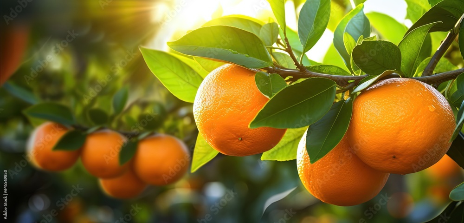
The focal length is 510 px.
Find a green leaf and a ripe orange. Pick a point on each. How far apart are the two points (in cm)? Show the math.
Green leaf: at (225, 46), depth: about 37.3 cm
Ripe orange: at (400, 126), depth: about 35.2 cm
Offset in the image plane: about 13.5 cm
Depth offset = 37.3 - 35.2 = 2.1 cm
Distance = sqrt(offset in the image plane^2 + depth offset^2) = sqrt(13.5^2 + 2.1^2) = 13.7 cm
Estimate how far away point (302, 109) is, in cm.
35.3
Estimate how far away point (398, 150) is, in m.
0.356
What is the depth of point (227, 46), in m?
0.372
